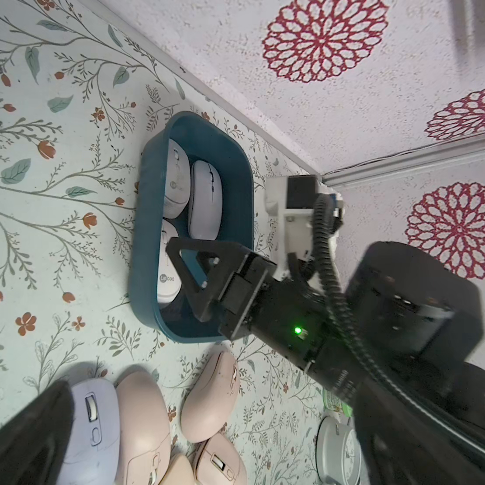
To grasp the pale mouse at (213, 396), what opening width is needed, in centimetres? It's about 5.7 centimetres across.
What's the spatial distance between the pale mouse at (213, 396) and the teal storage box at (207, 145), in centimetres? roughly 30.7 centimetres
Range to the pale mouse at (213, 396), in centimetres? 36.2 centimetres from the camera.
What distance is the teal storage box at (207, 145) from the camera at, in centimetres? Depth: 40.7 centimetres.
